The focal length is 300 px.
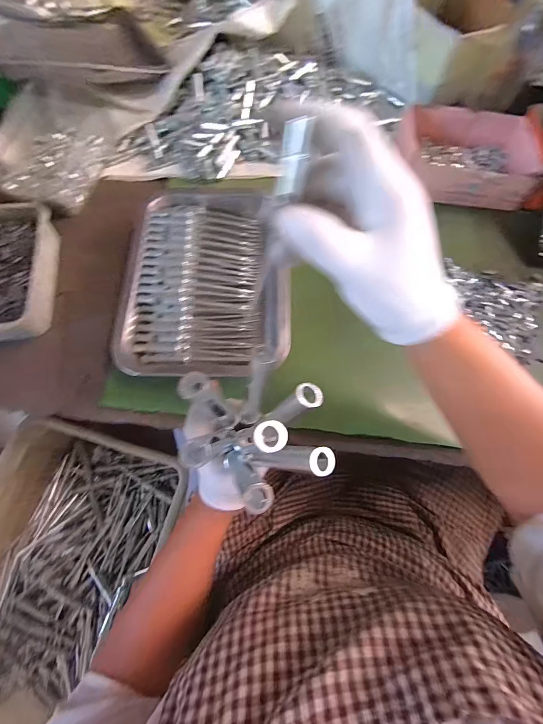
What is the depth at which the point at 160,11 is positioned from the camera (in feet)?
1.887

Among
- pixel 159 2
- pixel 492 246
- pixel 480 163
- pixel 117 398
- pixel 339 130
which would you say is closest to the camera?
pixel 339 130

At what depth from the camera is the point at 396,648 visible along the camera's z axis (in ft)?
0.618

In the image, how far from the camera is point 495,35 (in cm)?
40.7

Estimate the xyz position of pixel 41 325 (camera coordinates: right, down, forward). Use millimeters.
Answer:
(-272, -43, 358)

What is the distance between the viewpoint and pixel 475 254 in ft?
1.378

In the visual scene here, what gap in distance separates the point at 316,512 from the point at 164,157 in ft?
1.866

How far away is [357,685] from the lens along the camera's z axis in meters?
0.175

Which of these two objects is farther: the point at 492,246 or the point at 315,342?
the point at 492,246

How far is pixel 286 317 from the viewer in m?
0.335

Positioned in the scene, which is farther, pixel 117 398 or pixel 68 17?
pixel 68 17

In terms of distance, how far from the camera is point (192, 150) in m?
0.447

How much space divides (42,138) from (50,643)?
904 millimetres

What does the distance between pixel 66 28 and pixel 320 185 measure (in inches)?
24.78

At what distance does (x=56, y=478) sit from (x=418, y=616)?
781mm

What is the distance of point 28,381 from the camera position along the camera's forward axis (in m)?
0.314

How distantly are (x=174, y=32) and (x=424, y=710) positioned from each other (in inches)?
35.51

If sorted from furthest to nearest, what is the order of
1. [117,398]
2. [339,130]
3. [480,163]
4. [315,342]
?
[480,163]
[315,342]
[117,398]
[339,130]

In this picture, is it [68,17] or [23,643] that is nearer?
[68,17]

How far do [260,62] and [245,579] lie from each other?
71.2 cm

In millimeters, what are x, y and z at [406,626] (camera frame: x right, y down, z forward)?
(88, 171, 197)

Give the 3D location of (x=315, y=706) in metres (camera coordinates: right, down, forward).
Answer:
(0.024, 0.190, 0.167)

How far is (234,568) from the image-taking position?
37.5 centimetres
